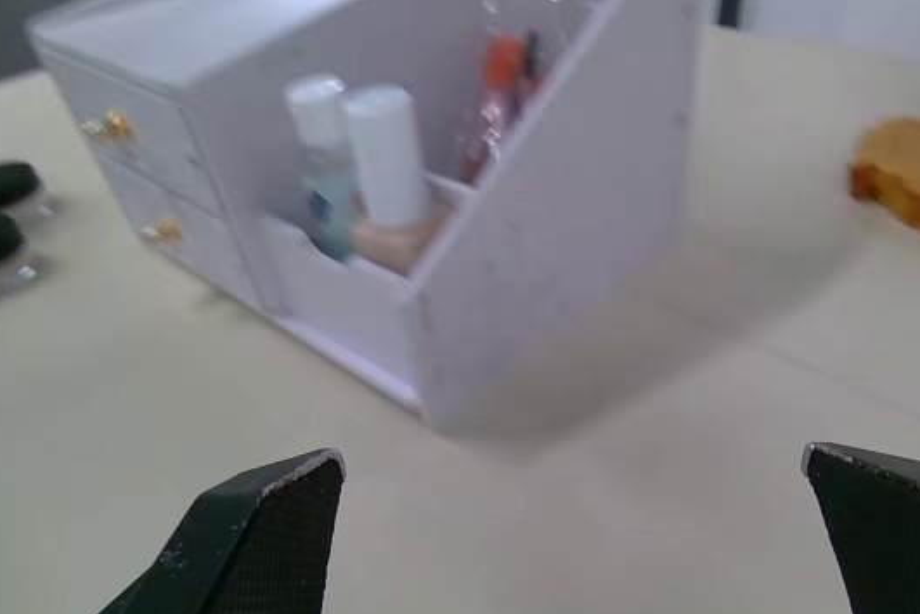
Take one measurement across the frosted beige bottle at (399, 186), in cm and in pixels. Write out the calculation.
True size ≈ 6.8 cm
Endpoints: (394, 86), (404, 275)
Apparent size = √((404 − 394)² + (275 − 86)²) = 189 px
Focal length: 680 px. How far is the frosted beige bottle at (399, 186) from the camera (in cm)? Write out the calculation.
Distance = focal length × true size / apparent size = 680 × 6.8 / 189 = 24.5 cm
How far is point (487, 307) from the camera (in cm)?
28.1
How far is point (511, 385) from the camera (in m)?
0.310
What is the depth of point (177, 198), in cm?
33.1
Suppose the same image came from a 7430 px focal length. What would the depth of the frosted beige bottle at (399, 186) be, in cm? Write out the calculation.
Distance = focal length × true size / apparent size = 7430 × 6.8 / 189 = 267.3 cm
